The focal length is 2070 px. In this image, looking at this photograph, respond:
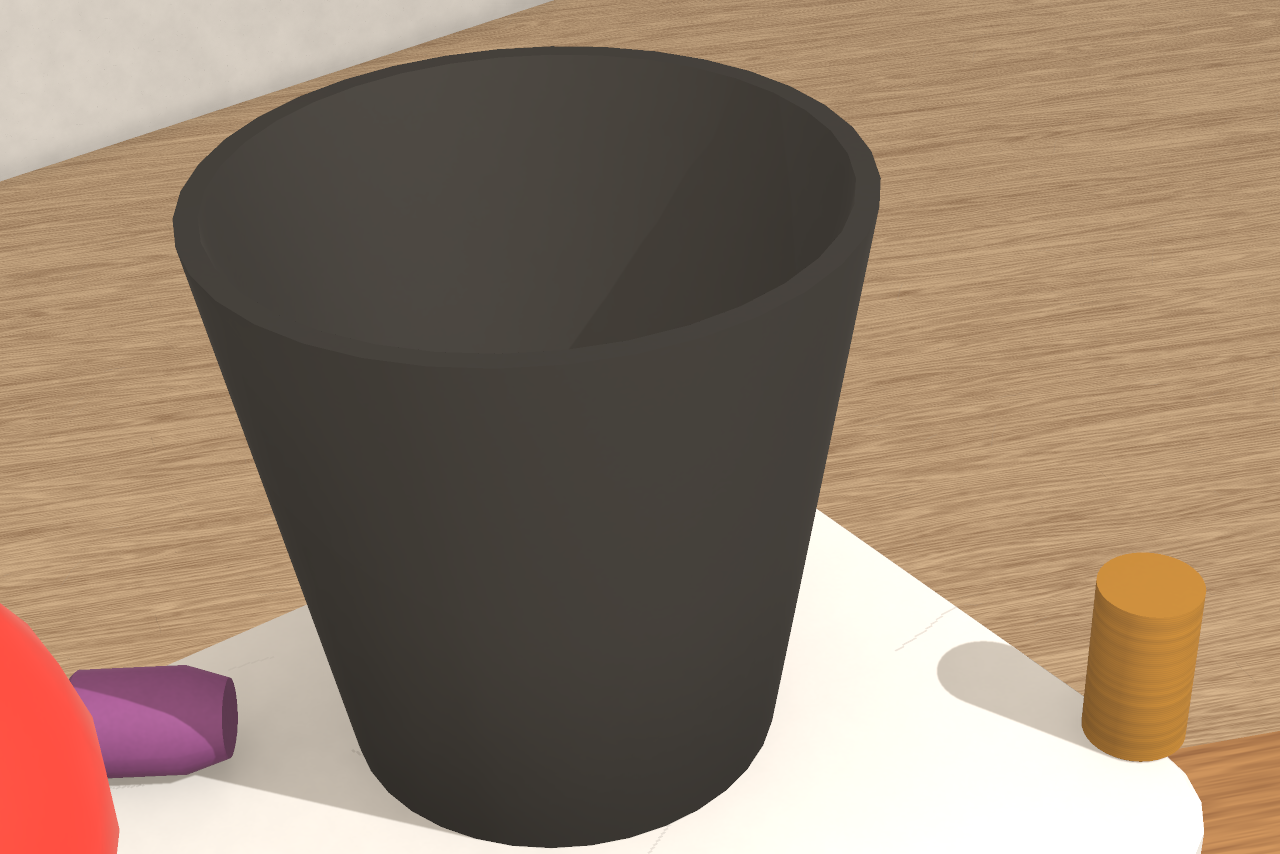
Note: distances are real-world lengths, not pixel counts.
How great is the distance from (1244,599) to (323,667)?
206.9 cm

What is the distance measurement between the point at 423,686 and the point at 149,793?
0.053m

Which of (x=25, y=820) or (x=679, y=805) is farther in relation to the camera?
(x=679, y=805)

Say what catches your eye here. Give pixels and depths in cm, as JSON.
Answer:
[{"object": "cup", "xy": [542, 499], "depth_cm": 23.1}]

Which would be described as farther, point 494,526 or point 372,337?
point 372,337

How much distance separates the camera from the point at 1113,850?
270 mm

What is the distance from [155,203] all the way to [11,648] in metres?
3.016

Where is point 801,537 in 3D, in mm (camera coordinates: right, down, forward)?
(21, 14, 264)

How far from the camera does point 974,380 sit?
2639 millimetres

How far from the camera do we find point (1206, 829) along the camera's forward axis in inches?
26.09

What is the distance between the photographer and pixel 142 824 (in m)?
0.280

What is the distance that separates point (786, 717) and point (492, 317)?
71 millimetres

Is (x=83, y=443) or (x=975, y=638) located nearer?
(x=975, y=638)

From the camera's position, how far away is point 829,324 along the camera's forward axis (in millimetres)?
239

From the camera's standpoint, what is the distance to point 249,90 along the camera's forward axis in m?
3.445

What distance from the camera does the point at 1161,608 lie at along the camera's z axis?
10.66 inches

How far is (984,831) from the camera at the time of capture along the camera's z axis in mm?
273

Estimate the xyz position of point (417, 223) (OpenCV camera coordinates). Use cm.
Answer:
(-3.1, -2.9, 29.2)
